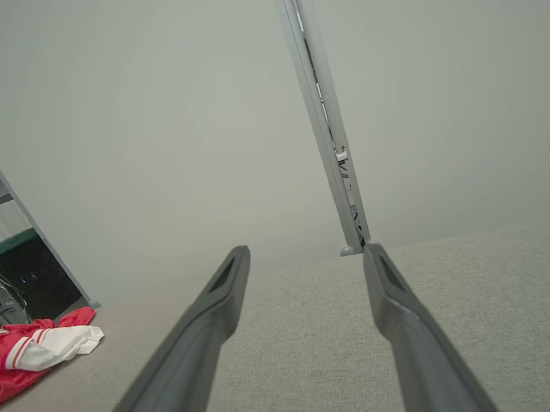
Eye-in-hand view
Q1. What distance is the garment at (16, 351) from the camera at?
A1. Its depth is about 41.2 cm.

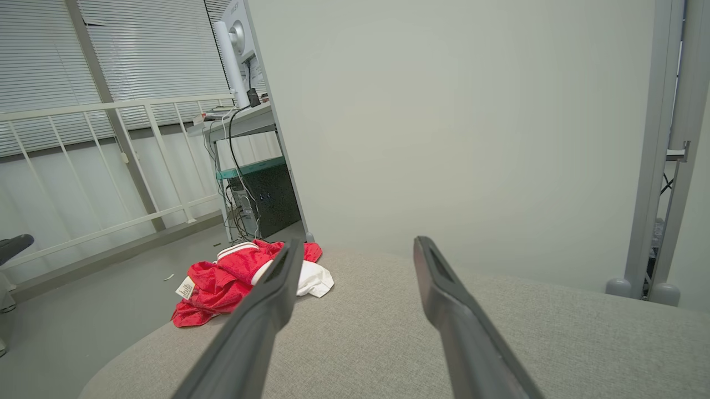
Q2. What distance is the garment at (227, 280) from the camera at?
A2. Its depth is about 41.5 cm.

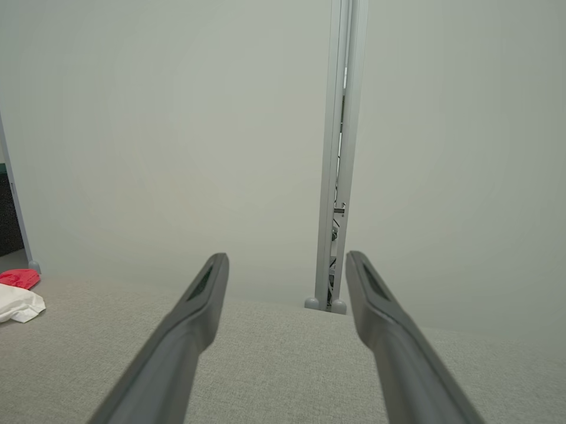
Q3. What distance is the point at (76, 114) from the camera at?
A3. Its depth is about 81.1 cm.

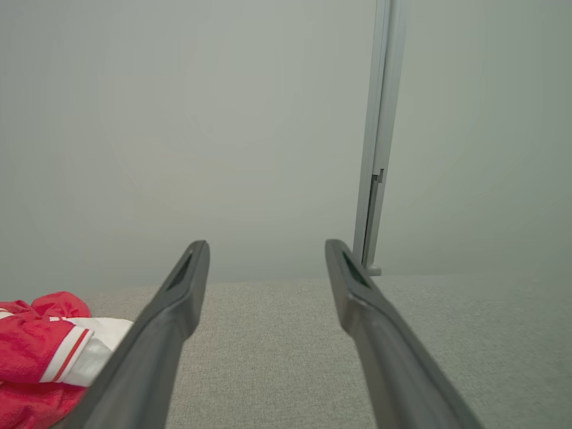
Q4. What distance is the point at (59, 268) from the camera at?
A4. Its depth is about 69.3 cm.

